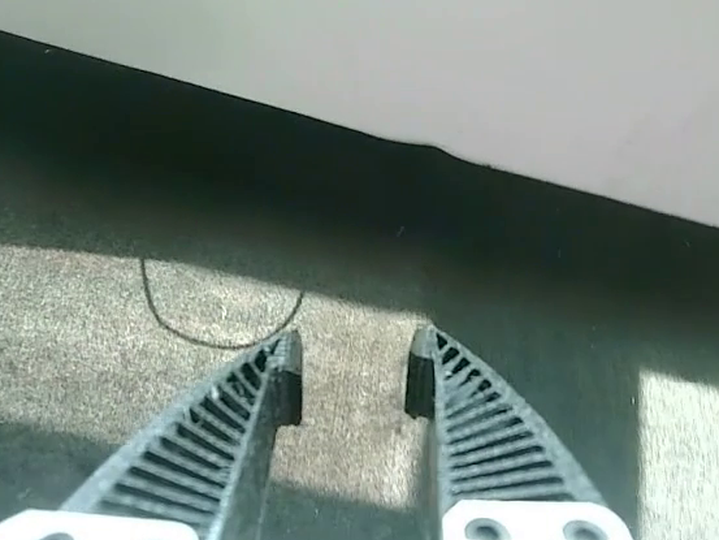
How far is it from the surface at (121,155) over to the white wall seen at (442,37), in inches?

8.6

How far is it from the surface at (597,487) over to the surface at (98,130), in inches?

15.1

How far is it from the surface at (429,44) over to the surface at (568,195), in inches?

7.3

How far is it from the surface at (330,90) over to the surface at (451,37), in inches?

3.3

